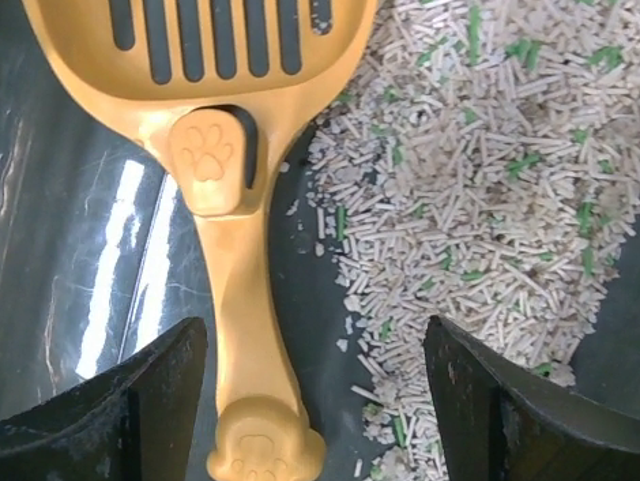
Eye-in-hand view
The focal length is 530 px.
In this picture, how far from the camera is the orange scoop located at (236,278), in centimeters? Roughly 16.6 centimeters.
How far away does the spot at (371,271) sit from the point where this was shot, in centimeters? Roughly 18.7 centimeters.
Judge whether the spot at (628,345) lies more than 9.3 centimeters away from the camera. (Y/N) Y.
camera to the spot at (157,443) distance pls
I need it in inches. Roughly 4.1 inches.
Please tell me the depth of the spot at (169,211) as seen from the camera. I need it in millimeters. Roughly 185 millimeters.
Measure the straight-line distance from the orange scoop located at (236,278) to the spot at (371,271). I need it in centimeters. Roughly 4.9 centimeters.
